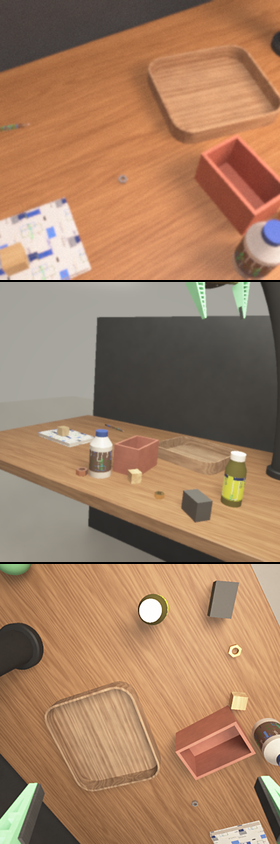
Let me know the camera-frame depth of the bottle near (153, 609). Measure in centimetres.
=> 35.1 centimeters
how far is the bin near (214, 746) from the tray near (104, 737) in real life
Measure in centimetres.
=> 23.5 centimeters
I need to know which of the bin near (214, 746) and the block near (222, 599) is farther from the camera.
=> the bin
